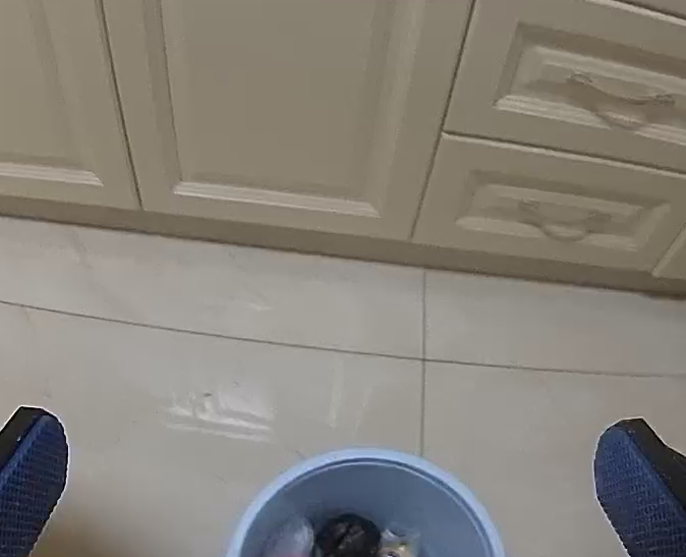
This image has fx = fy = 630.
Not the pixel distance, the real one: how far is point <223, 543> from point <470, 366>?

~40 cm

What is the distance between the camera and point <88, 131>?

~73 cm

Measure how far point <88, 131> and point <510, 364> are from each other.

~64 cm

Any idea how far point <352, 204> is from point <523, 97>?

~26 cm

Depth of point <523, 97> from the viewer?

~65 cm

